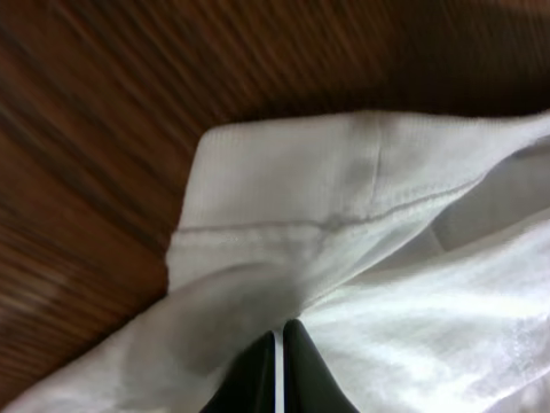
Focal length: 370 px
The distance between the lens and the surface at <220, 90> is 76 mm.
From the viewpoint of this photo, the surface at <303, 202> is 97 mm away.
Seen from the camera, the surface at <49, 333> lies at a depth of 85 mm.
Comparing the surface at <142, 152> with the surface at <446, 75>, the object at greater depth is the surface at <446, 75>.
